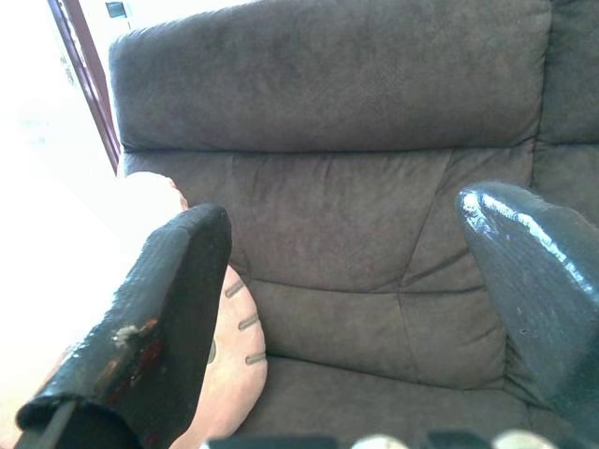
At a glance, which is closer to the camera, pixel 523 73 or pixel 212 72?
pixel 523 73

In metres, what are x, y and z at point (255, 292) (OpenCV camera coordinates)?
(-0.067, 0.110, 0.560)

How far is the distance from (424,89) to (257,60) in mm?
213

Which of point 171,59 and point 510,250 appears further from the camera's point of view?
point 171,59

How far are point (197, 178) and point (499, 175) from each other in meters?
0.420

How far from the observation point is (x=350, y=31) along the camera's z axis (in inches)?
17.38

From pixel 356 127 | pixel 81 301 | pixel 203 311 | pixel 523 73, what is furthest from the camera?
pixel 356 127

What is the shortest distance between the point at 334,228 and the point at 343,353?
0.564ft

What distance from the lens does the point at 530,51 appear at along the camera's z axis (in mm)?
399

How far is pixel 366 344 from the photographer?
50.6 centimetres

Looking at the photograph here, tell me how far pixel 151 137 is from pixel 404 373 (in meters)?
0.522

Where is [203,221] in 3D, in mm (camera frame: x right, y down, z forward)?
(-20, 1, 80)

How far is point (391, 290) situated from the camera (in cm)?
49.6

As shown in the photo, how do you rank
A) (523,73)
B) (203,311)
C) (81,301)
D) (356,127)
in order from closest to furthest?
(203,311)
(81,301)
(523,73)
(356,127)

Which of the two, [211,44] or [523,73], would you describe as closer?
[523,73]

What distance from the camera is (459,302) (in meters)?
0.474

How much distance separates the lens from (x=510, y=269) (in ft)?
0.256

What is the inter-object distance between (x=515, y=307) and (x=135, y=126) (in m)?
0.651

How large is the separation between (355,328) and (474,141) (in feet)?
0.922

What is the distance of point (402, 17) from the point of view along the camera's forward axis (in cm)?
42.1

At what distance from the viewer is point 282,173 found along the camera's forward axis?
0.538m

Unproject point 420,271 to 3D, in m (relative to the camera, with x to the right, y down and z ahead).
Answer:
(0.153, 0.069, 0.482)

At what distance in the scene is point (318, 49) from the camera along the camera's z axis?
0.457 m
